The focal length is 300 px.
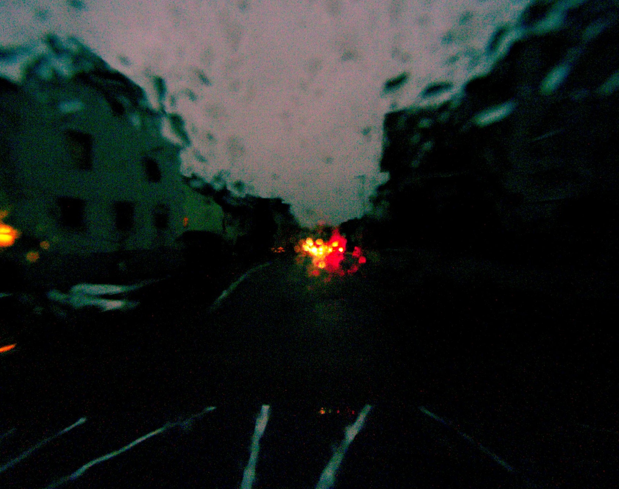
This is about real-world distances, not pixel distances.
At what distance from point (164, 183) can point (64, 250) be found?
20.7ft

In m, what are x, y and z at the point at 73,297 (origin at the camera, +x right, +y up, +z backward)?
(-6.95, -1.57, -8.07)

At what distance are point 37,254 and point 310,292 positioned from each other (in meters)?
9.31

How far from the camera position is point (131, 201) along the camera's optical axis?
42.6 feet

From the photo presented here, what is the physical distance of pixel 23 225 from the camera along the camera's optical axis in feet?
28.6

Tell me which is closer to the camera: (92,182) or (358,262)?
(92,182)

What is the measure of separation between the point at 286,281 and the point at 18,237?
9.76 metres

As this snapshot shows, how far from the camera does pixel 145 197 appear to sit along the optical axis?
13.8 metres

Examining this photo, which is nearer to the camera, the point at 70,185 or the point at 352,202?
the point at 70,185

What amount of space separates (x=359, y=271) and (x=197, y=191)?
71.6 ft

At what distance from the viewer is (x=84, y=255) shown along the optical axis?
35.1 feet

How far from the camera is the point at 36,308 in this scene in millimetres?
7497

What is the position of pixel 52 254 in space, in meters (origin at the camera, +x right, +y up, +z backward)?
(-9.00, -0.35, -9.56)

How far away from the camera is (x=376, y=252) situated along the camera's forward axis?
20.8 metres

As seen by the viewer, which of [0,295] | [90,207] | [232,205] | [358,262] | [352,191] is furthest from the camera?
[232,205]

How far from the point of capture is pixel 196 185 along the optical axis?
3292 centimetres

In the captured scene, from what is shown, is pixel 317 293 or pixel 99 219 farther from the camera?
pixel 99 219

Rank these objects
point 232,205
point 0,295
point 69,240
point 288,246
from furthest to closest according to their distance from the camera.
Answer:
point 288,246
point 232,205
point 69,240
point 0,295

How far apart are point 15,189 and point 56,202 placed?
130 cm

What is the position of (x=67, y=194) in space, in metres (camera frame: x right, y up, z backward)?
(-8.88, 1.88, -10.17)

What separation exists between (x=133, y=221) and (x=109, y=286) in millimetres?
4480

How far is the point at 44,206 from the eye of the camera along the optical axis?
30.8 feet

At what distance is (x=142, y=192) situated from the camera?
44.8 ft
